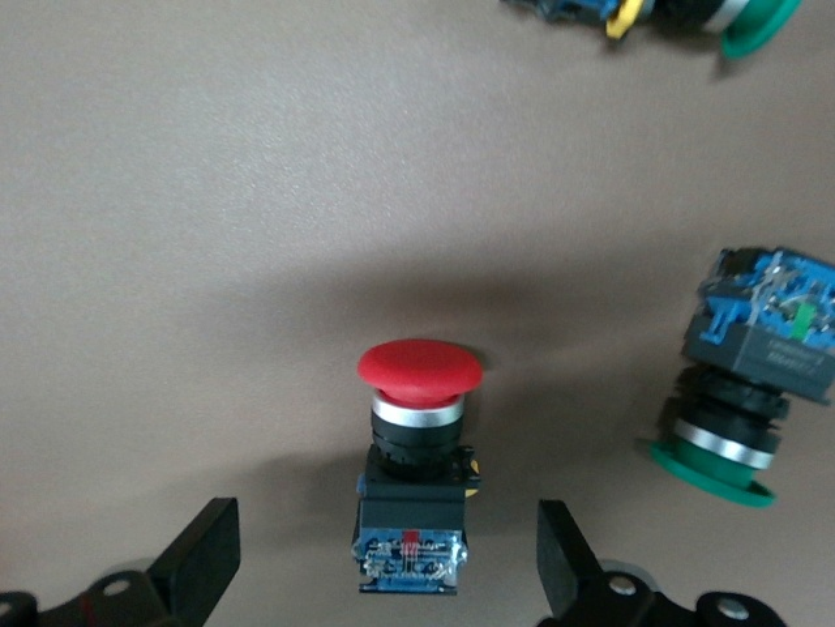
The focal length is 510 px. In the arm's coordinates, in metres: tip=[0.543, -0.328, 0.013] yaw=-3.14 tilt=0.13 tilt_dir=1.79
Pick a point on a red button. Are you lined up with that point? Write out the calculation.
Red button: at (415, 459)
Spot straight below the gripper: (389, 510)
Gap right in the image ≈ 0.009 m
Gap up in the image ≈ 0.021 m
Image right, in the arm's axes = (cos(yaw), sin(yaw)) = (cos(-3.14), sin(-3.14)) = (-1.000, -0.002)
Image up, in the arm's axes = (-sin(yaw), cos(yaw)) = (0.002, -1.000)
Move = gap right × image right + gap up × image up = 0.009 × (-1.000, -0.002) + 0.021 × (0.002, -1.000) = (-0.009, -0.021) m
Goal = tip + move = (0.543, -0.328) + (-0.009, -0.021) = (0.534, -0.349) m
Distance to move = √((-0.009)² + (-0.021)²) = 0.023 m
Lined up (within 0.02 m)? 0.023 ≥ 0.02, so no
